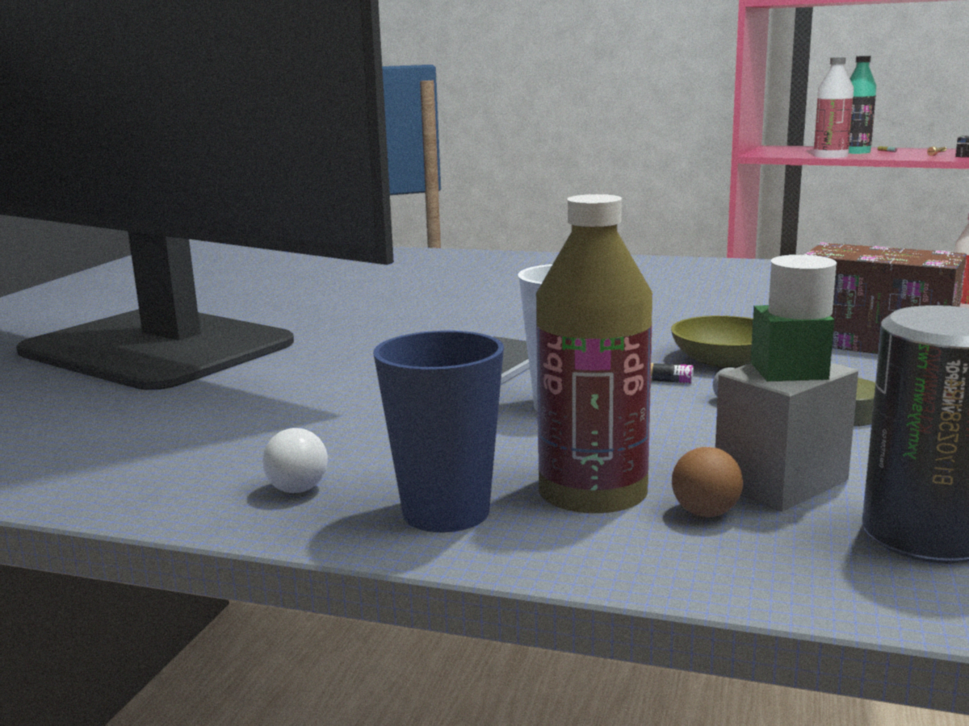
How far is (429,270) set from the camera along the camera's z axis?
1.207 m

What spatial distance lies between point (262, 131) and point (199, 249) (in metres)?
0.660

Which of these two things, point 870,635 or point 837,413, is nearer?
point 870,635

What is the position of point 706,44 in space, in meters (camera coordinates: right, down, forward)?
(0.787, -1.127, 3.489)

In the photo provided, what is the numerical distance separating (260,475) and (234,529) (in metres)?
0.075

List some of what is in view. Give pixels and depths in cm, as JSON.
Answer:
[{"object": "cup", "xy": [442, 423], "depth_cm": 52.9}, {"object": "cylinder", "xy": [802, 286], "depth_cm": 55.2}]

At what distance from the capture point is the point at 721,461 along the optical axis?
1.804 feet

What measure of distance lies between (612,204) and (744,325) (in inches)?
14.34

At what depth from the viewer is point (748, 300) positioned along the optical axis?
3.365 ft

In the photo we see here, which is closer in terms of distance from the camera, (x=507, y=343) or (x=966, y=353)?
(x=966, y=353)

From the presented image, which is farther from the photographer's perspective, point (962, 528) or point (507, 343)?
point (507, 343)

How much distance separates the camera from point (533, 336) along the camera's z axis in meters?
0.710

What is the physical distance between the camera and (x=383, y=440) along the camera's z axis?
2.266 ft

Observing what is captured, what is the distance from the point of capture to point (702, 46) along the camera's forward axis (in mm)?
3498

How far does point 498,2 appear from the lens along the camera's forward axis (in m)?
3.786

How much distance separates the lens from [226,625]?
159.9 centimetres

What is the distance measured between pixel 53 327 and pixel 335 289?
0.982 feet

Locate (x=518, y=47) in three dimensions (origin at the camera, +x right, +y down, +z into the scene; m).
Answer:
(0.132, -1.218, 3.801)
